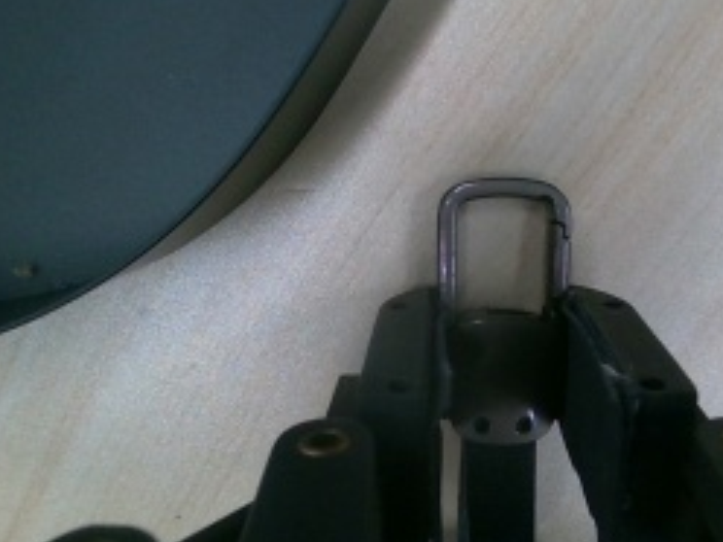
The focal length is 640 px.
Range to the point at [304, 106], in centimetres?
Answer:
Approx. 9.1 centimetres.
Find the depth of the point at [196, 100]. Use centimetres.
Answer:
Approx. 10.4 centimetres.
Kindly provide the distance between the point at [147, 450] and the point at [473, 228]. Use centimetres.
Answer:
Approx. 6.9 centimetres.
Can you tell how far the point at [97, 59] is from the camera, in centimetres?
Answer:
Approx. 10.4 centimetres.
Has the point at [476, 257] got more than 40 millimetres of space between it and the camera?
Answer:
Yep.
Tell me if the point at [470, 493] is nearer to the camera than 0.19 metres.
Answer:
Yep.
